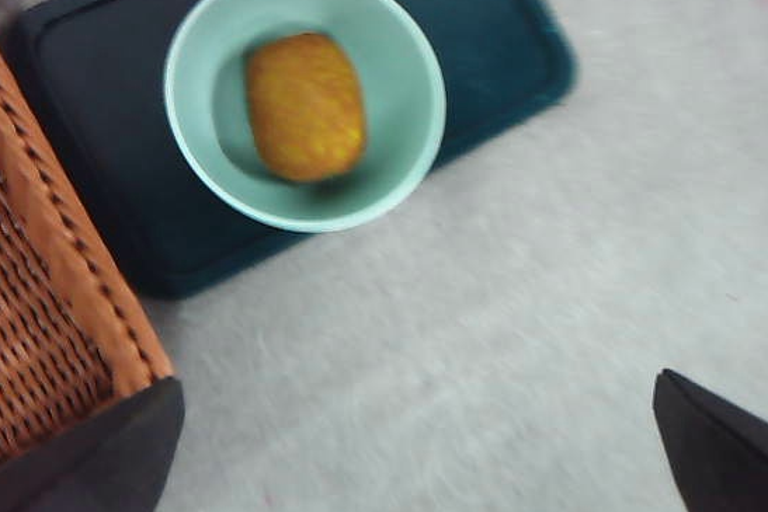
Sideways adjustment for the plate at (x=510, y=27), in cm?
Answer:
For the plate at (x=510, y=27): 5.1 centimeters to the right.
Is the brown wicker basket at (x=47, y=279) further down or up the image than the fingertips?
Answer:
In the image, the brown wicker basket at (x=47, y=279) appears further up.
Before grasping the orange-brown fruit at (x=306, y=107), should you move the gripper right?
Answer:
no
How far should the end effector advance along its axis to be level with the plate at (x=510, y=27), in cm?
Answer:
Something like 28.7 centimeters.
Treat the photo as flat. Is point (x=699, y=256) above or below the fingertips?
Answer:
In the photo, point (x=699, y=256) is above the fingertips.
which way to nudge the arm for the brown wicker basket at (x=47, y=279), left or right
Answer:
Left, no doubt.
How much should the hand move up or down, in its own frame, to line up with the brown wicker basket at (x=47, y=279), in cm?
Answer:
The gripper's vertical error to the brown wicker basket at (x=47, y=279), expressed in its own frame, is 5.2 centimeters down.
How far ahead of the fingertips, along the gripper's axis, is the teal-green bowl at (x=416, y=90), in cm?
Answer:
The teal-green bowl at (x=416, y=90) is 21.3 centimeters ahead.
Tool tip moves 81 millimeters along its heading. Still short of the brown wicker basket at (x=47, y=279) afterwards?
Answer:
yes
